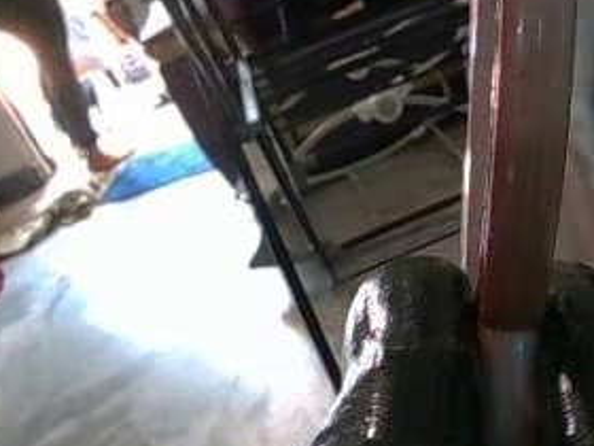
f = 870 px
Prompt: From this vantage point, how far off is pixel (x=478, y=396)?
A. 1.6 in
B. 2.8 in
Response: B. 2.8 in

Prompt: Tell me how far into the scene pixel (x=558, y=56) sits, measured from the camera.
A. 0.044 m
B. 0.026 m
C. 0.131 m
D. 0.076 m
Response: D. 0.076 m

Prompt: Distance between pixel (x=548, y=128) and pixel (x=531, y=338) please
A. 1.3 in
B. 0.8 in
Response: B. 0.8 in

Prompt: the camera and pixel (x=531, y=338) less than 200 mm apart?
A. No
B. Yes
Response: B. Yes

